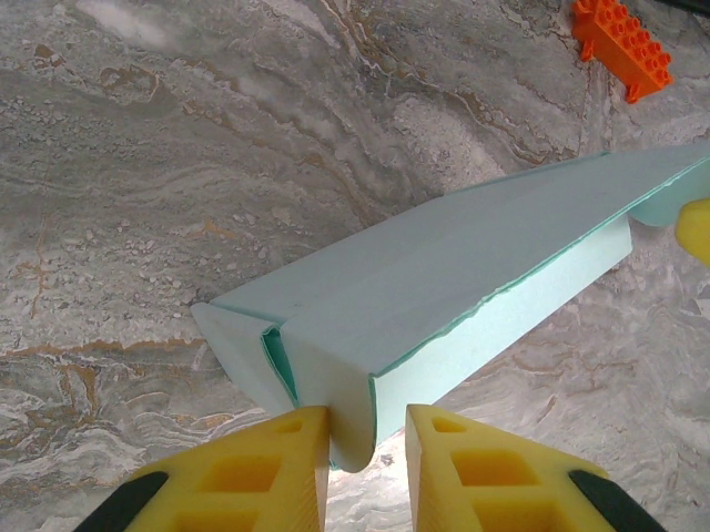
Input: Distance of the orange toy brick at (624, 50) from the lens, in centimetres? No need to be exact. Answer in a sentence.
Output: The camera is 33 cm from the orange toy brick at (624, 50).
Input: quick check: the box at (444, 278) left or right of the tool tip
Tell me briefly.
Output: Right!
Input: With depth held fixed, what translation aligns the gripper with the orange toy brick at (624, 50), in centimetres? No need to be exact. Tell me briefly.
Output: Roughly 20 cm right and 8 cm up.
